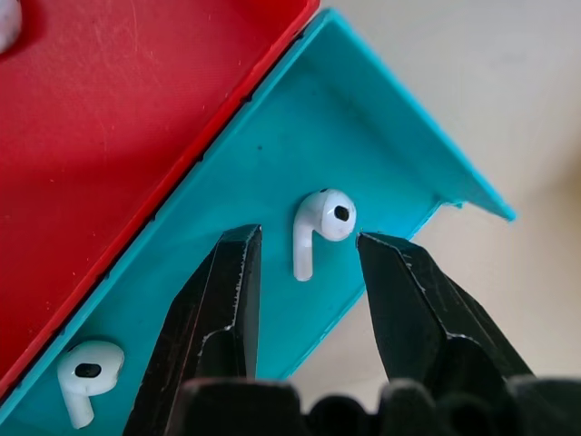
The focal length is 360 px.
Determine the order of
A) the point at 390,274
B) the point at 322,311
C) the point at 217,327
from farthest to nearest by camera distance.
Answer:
the point at 322,311 > the point at 390,274 > the point at 217,327

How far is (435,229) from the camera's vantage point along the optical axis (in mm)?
127

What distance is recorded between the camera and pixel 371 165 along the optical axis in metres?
0.122

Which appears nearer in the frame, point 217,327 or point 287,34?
point 217,327

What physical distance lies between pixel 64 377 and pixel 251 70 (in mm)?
101

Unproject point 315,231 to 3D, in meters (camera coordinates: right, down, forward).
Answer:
(0.010, 0.005, 0.121)

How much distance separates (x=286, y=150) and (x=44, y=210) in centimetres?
6.9

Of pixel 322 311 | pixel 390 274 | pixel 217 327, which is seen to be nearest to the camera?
pixel 217 327

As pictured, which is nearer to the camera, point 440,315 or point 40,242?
point 440,315

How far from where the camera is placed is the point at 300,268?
11.7 centimetres

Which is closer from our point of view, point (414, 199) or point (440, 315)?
point (440, 315)

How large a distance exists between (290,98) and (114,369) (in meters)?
0.097

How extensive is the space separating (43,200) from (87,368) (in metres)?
0.050

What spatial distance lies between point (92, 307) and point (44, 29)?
69 millimetres

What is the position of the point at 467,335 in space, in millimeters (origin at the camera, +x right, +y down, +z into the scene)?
(32, 21, 62)

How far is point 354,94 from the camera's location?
105 millimetres

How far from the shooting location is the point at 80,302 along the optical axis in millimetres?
84

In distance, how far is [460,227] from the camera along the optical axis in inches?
5.11

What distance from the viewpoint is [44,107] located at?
9.2 centimetres

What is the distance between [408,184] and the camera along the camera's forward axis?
0.421 feet

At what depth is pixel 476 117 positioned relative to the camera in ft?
0.391

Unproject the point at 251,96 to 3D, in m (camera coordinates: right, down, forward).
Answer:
(-0.008, -0.028, 0.084)

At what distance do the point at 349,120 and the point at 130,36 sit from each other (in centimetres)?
6.6
